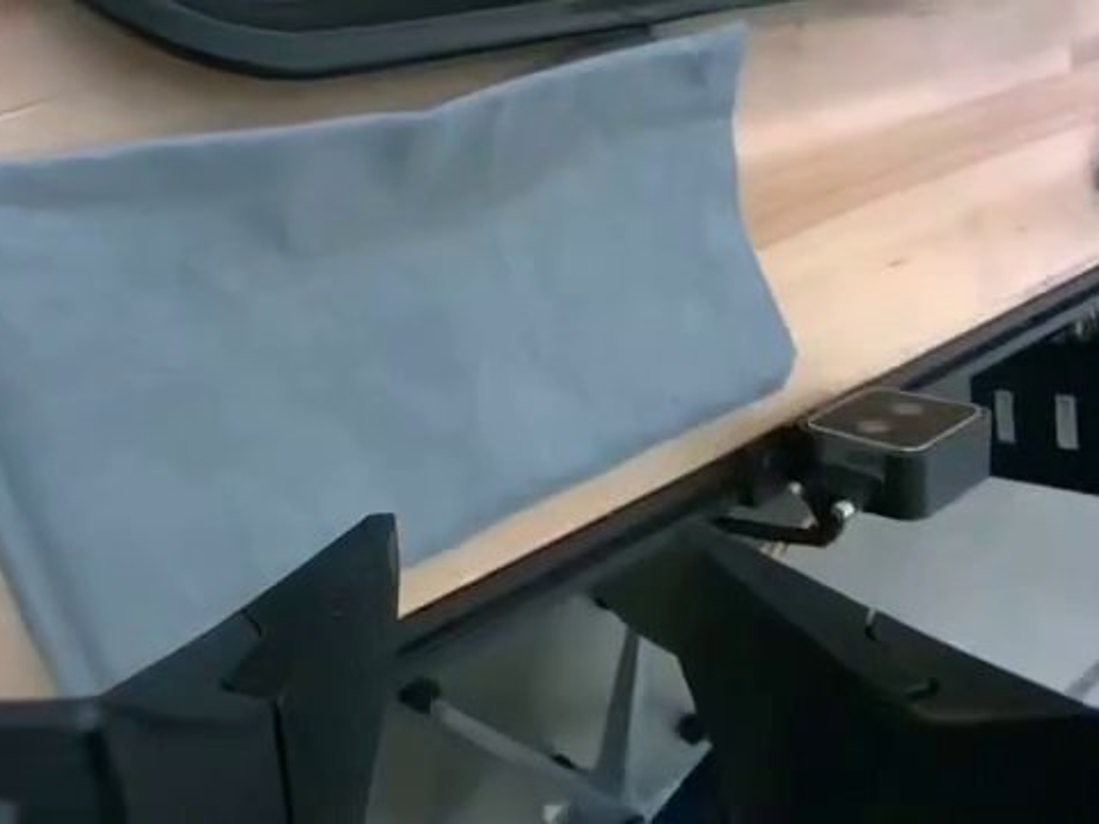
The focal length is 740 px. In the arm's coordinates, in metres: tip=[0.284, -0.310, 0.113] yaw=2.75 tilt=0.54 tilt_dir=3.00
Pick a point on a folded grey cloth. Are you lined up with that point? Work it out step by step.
Folded grey cloth: pixel (323, 344)
Going straight down, the gripper lands at: (294, 409)
Offset right in the image: about 0.009 m
Offset up in the image: about 0.018 m
Image right, in the arm's axes = (cos(yaw), sin(yaw)) = (cos(2.75), sin(2.75)) = (-0.924, 0.382)
Image up, in the arm's axes = (-sin(yaw), cos(yaw)) = (-0.382, -0.924)
Move = offset right * image right + offset up * image up = 0.009 * (-0.924, 0.382) + 0.018 * (-0.382, -0.924) = (-0.015, -0.013) m
Goal = tip + move = (0.284, -0.310) + (-0.015, -0.013) = (0.269, -0.323) m
Length of the move = sqrt((-0.015)^2 + (-0.013)^2) = 0.01985 m
Lined up (within 0.02 m)? 0.01985 < 0.02, so yes
